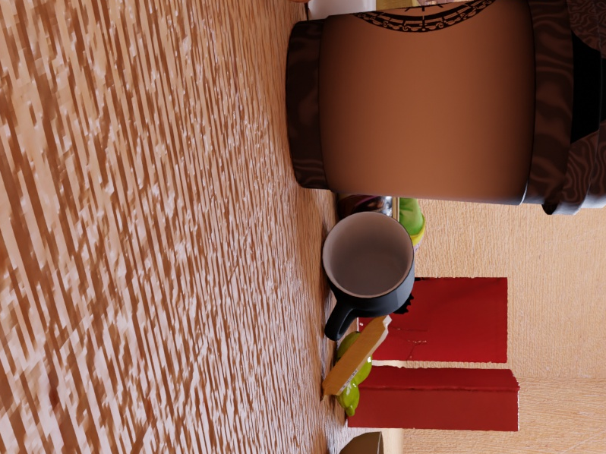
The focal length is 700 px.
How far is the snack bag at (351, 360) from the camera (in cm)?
65.3
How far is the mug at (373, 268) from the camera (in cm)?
67.4
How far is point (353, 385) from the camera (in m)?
0.725
